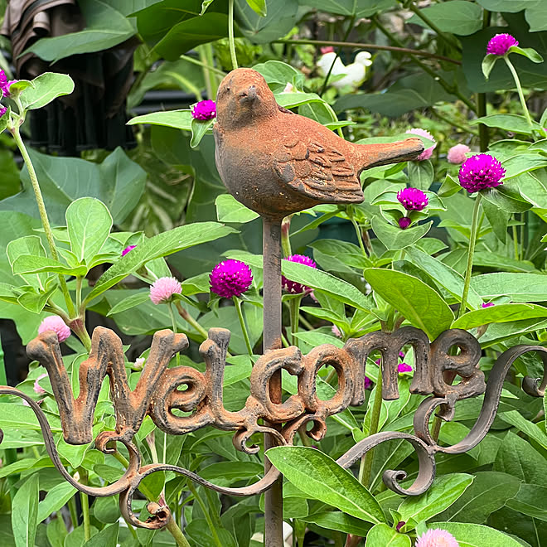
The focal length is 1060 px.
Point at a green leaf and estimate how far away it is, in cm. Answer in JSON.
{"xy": [158, 250], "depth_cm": 68.4}
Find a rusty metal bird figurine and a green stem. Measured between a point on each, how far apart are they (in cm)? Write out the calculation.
Rusty metal bird figurine: at (288, 152), depth ~ 58.2 cm
Green stem: at (42, 215), depth ~ 71.3 cm
Offset in the image plane ~ 16.6 cm
Depth offset = 71.3 - 58.2 = 13.1 cm
Total distance = sqrt(offset in the image plane**2 + depth offset**2) = sqrt(16.6**2 + 13.1**2) = 21.1 cm
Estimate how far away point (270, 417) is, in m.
0.60
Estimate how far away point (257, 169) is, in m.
0.58
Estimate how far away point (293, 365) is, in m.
0.59
